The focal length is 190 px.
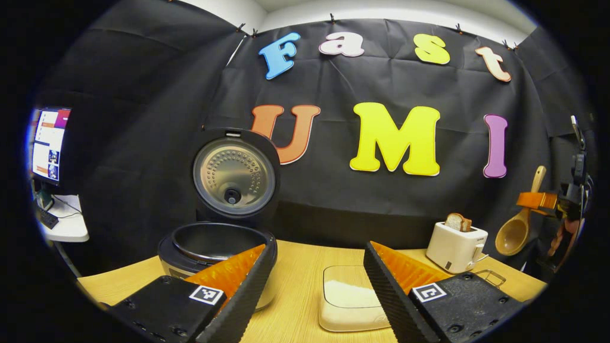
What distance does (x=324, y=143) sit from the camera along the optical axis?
71.7cm

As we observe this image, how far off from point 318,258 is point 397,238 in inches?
12.15

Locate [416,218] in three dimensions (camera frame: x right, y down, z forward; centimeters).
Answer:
(39.8, 19.6, 57.8)

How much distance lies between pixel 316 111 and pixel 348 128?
166 millimetres

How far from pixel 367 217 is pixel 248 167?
46.6cm

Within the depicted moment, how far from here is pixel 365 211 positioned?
2.102 ft

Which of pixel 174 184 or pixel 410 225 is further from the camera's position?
pixel 174 184

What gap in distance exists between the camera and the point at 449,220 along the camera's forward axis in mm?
472

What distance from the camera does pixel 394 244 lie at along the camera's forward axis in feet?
2.053

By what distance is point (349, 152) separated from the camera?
0.678m

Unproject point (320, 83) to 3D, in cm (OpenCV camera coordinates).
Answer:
(6.1, -44.6, 75.5)

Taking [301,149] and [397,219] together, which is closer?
[397,219]

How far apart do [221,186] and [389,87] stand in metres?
0.693

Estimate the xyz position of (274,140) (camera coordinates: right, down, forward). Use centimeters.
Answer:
(-13.2, -15.0, 78.8)

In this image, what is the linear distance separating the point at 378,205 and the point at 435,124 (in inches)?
15.67

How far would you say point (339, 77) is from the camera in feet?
2.327

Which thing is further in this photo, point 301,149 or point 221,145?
point 301,149

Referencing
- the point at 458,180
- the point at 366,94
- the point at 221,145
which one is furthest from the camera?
the point at 366,94

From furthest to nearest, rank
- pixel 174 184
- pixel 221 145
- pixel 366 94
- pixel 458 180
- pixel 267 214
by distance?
pixel 174 184, pixel 366 94, pixel 458 180, pixel 267 214, pixel 221 145

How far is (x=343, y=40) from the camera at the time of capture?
708 mm

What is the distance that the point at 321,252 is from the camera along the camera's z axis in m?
0.625

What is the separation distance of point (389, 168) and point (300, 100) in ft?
1.621

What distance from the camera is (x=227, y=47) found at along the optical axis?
2.825ft
